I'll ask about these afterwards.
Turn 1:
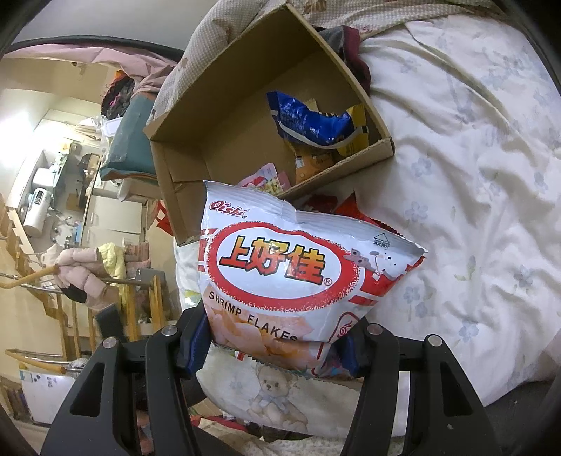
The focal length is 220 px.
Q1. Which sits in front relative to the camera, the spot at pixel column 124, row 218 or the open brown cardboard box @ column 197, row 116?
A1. The open brown cardboard box @ column 197, row 116

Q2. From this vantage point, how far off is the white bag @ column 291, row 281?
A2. Approximately 76 mm

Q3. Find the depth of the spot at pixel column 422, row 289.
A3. Approximately 152 mm

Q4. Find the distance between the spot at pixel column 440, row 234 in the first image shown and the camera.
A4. Approximately 148 mm

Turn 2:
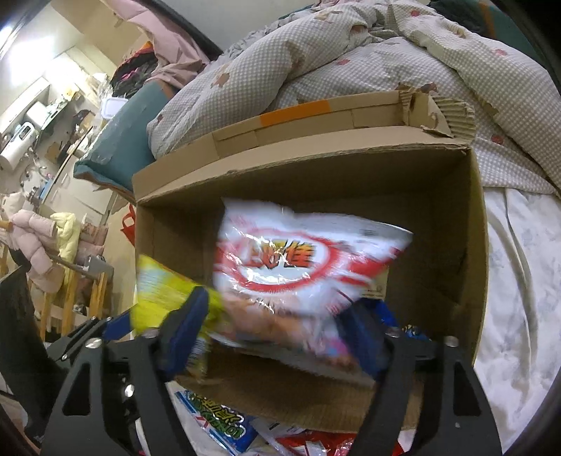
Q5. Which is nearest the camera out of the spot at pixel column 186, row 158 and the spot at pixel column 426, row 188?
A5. The spot at pixel column 426, row 188

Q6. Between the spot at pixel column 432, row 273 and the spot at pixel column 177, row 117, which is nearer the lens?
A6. The spot at pixel column 432, row 273

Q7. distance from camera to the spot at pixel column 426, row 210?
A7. Approximately 168 mm

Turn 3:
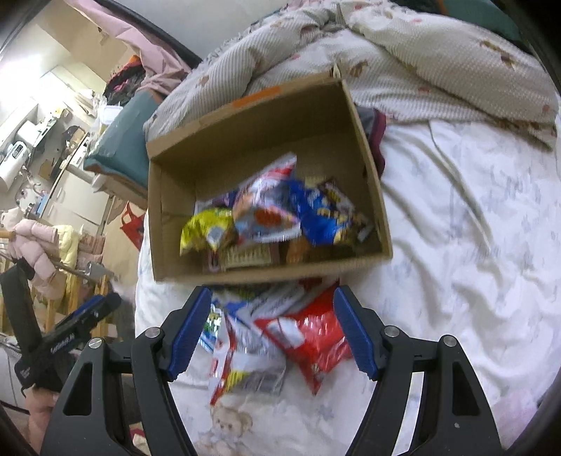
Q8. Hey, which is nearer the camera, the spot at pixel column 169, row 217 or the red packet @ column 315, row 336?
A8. The red packet @ column 315, row 336

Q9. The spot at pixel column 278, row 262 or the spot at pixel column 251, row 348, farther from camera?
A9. The spot at pixel column 278, row 262

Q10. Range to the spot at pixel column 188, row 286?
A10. Approximately 339 mm

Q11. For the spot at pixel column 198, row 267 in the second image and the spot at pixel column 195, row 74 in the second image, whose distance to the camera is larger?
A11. The spot at pixel column 195, row 74 in the second image

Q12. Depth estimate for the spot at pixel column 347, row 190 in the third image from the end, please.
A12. Approximately 223 mm

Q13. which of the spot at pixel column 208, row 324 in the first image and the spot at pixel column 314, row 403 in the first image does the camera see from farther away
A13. The spot at pixel column 314, row 403 in the first image

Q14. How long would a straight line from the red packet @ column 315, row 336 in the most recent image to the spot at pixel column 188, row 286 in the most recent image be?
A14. Approximately 241 mm

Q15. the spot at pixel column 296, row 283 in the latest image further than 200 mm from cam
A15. Yes

